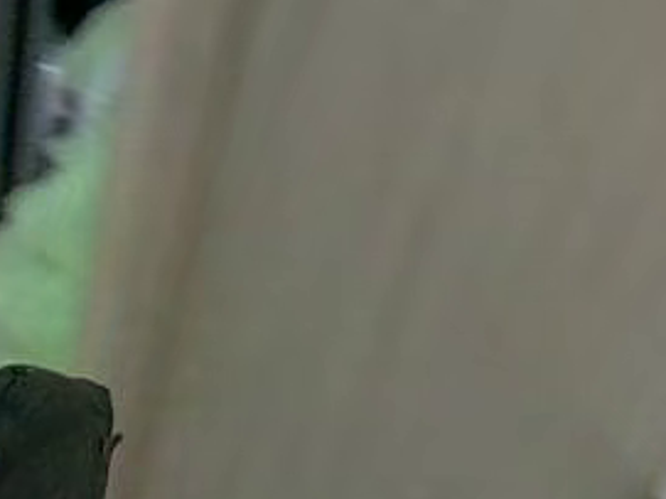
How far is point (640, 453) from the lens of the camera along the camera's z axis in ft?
1.356

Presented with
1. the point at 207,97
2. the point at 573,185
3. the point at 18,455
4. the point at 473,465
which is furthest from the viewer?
the point at 473,465

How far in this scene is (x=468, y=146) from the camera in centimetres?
28.7

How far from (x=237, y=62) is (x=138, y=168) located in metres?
0.040

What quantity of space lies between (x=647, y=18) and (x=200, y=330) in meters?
0.156

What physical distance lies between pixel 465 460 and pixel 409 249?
0.388 ft

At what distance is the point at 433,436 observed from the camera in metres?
0.371

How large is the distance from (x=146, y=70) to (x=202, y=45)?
2.0cm

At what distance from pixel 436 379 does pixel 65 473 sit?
0.899 feet

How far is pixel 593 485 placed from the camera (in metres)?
0.420

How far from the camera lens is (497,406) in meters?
0.370

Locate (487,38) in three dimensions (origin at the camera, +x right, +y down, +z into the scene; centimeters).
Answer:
(4.1, -5.5, 26.6)

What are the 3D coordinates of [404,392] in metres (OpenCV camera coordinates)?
(0.025, 0.051, 0.350)

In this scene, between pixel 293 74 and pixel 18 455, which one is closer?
pixel 18 455

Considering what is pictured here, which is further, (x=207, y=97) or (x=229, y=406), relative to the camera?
(x=229, y=406)

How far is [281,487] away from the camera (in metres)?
0.365

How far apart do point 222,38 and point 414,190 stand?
0.251ft

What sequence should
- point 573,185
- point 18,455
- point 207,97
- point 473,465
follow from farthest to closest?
point 473,465
point 573,185
point 207,97
point 18,455

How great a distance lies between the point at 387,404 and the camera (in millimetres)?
351

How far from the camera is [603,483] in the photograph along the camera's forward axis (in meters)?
0.420

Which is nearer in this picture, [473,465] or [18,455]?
[18,455]

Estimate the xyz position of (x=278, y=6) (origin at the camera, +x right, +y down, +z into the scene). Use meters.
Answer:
(-0.013, -0.058, 0.244)

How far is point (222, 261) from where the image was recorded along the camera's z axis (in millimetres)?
289
